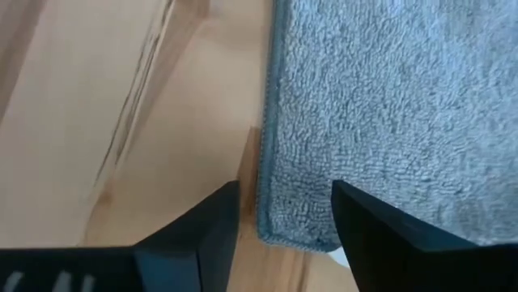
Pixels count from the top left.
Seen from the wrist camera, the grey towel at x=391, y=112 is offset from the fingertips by 0.048 metres to the right.
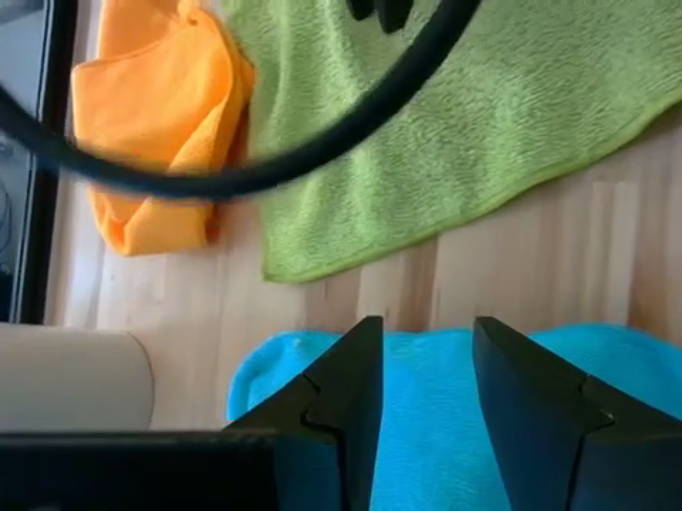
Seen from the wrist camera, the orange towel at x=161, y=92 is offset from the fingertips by 0.167 metres to the left.
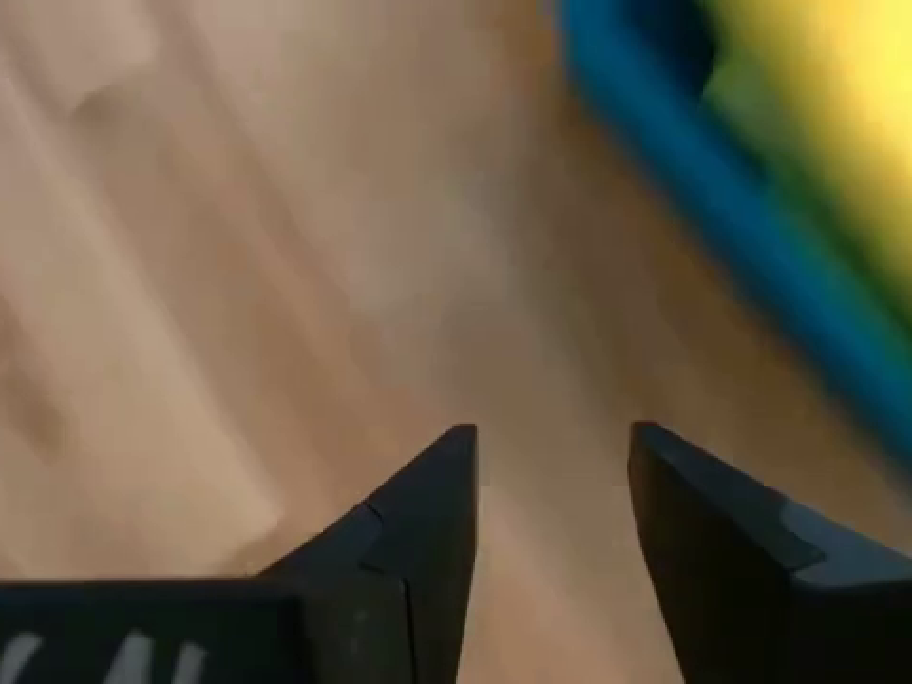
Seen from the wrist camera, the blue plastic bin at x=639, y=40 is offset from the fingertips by 0.031 metres to the right.
